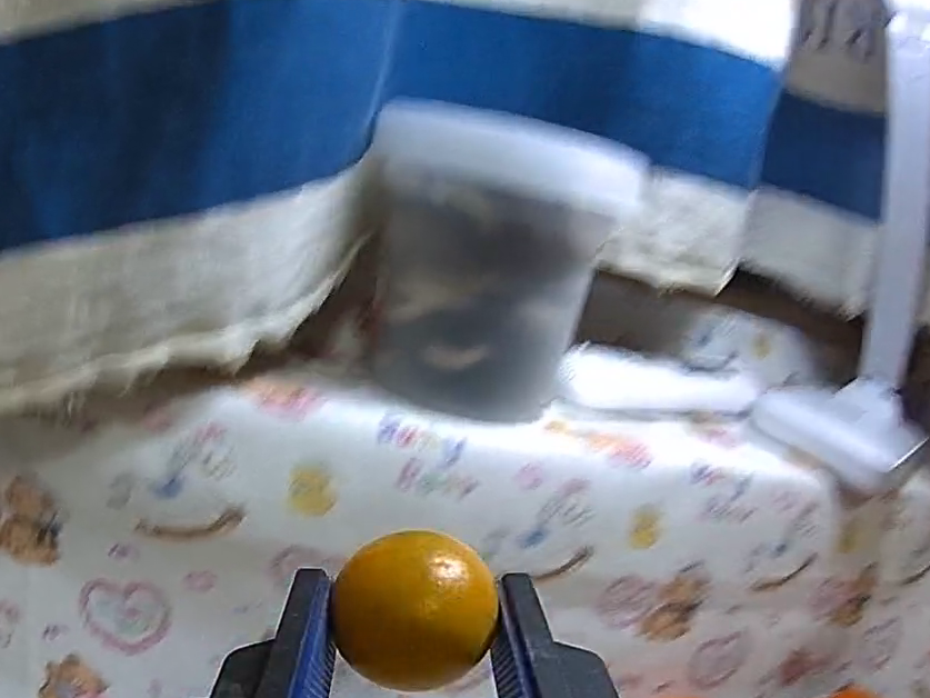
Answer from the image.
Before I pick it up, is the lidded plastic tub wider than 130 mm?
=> no
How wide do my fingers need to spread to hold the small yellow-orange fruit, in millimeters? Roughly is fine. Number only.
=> 27
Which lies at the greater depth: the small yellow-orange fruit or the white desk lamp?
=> white desk lamp
